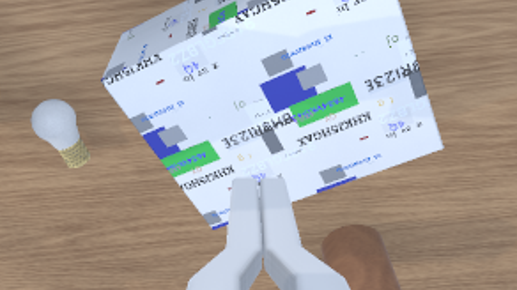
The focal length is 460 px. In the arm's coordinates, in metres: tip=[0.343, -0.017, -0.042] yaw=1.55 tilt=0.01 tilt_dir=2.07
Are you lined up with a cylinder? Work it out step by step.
Cylinder: at (367, 274)
Going straight down, the gripper lands at: (251, 123)
Gap right in the image ≈ 0.070 m
Gap up in the image ≈ -0.116 m
Image right, in the arm's axes = (cos(yaw), sin(yaw)) = (cos(1.55), sin(1.55)) = (0.021, 1.000)
Image up, in the arm's axes = (-sin(yaw), cos(yaw)) = (-1.000, 0.021)
Move = gap right × image right + gap up × image up = 0.070 × (0.021, 1.000) + (-0.116) × (-1.000, 0.021) = (0.117, 0.068) m
Target = tip + move = (0.343, -0.017) + (0.117, 0.068) = (0.460, 0.051) m
Distance to move = √(0.117² + 0.068²) = 0.135 m
Lined up (within 0.02 m)? 0.135 ≥ 0.02, so no
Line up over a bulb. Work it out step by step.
Bulb: at (61, 131)
Going straight down, the gripper lands at: (251, 123)
Gap right in the image ≈ -0.096 m
Gap up in the image ≈ -0.025 m
Image right, in the arm's axes = (cos(yaw), sin(yaw)) = (cos(1.55), sin(1.55)) = (0.021, 1.000)
Image up, in the arm's axes = (-sin(yaw), cos(yaw)) = (-1.000, 0.021)
Move = gap right × image right + gap up × image up = -0.096 × (0.021, 1.000) + (-0.025) × (-1.000, 0.021) = (0.023, -0.097) m
Target = tip + move = (0.343, -0.017) + (0.023, -0.097) = (0.366, -0.114) m
Distance to move = √(0.023² + (-0.097)²) = 0.100 m
Lined up before the move (within 0.02 m)? 0.100 ≥ 0.02, so no
